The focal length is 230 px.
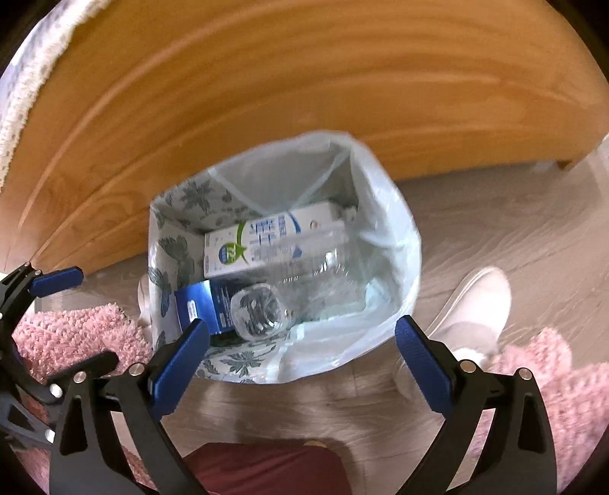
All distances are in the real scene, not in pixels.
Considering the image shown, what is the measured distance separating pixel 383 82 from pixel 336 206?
0.184 metres

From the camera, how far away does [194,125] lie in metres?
0.159

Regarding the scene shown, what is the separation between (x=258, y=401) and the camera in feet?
1.179

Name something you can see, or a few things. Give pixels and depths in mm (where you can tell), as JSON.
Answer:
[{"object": "clear liner bag", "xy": [380, 182]}, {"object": "blue box", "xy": [198, 304], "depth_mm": 254}, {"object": "dark red garment", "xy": [266, 472]}, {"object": "white milk carton", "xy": [262, 236], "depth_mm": 316}, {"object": "clear plastic bottle", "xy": [289, 281]}, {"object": "wood-look floor", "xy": [495, 228], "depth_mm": 311}]

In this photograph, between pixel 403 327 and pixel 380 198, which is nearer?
pixel 403 327

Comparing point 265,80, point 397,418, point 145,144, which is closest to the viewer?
point 265,80

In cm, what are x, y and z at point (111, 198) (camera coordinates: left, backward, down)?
(23.5, -21.2, -6.6)

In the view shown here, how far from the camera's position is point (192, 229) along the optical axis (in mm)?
300

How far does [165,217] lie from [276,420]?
379mm

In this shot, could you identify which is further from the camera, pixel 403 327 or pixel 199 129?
pixel 199 129

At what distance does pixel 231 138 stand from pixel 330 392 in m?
0.378

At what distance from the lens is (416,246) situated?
169 mm

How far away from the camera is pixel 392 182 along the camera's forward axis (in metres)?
0.354

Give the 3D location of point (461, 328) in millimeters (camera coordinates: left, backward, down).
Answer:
(-219, -257, 106)

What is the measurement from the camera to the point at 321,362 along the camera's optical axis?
0.579 feet

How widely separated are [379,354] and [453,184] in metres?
0.313

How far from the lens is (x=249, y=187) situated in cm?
25.5

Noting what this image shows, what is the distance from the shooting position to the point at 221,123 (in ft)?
0.546
